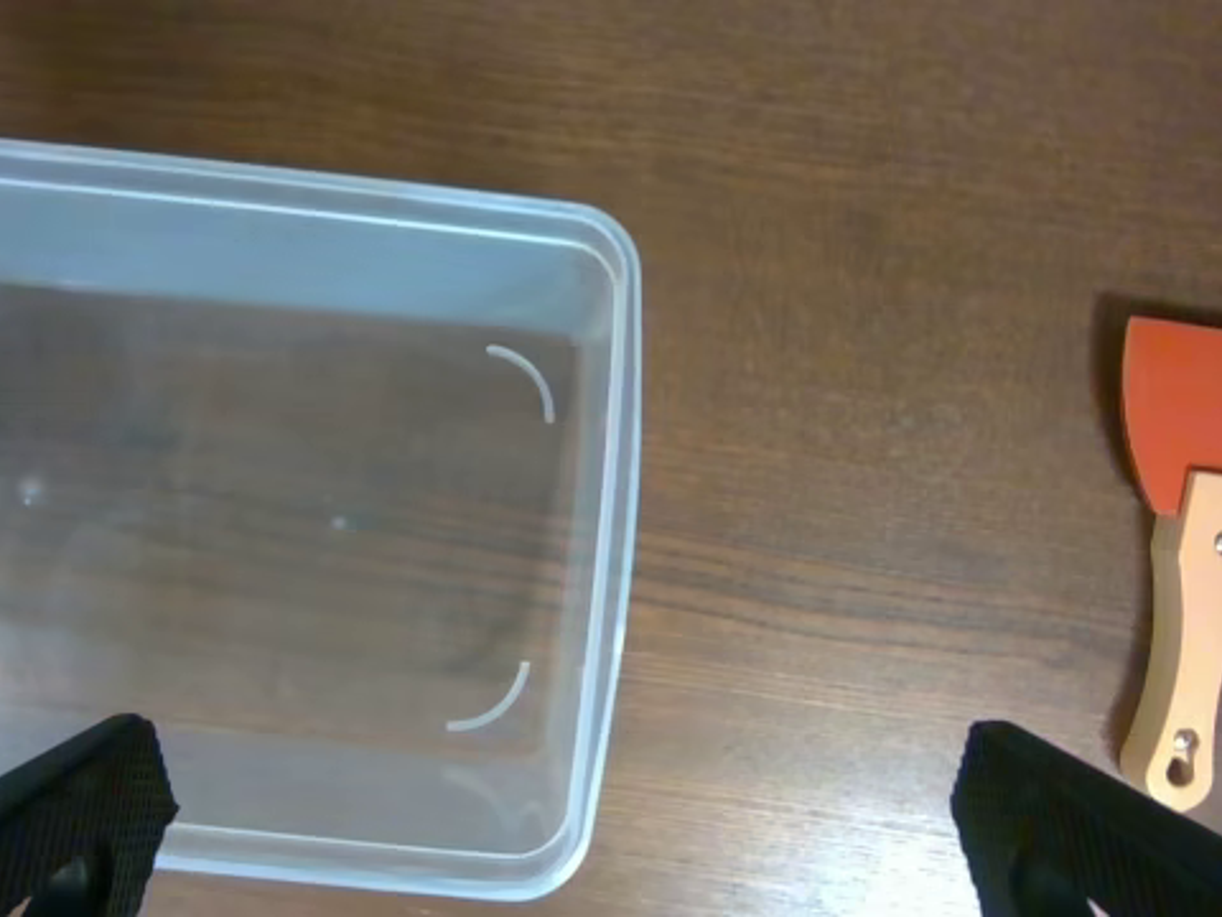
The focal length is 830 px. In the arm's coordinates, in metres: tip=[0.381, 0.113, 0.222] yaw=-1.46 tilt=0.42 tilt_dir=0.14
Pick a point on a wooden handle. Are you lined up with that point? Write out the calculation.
Wooden handle: pixel (1207, 551)
Where the gripper would land: (564, 537)
Error right in the picture ≈ 0.239 m
Error up in the picture ≈ -0.001 m
Picture right, in the arm's axes = (cos(yaw), sin(yaw)) = (cos(-1.46), sin(-1.46)) = (0.111, -0.994)
Picture up, in the arm's axes = (-sin(yaw), cos(yaw)) = (0.994, 0.111)
Move = error right × picture right + error up × picture up = 0.239 × (0.111, -0.994) + (-0.001) × (0.994, 0.111) = (0.026, -0.238) m
Target = tip + move = (0.381, 0.113) + (0.026, -0.238) = (0.407, -0.125) m
Length of the move = √(0.026² + (-0.238)²) = 0.239 m
Lined up (within 0.02 m)? 0.239 ≥ 0.02, so no
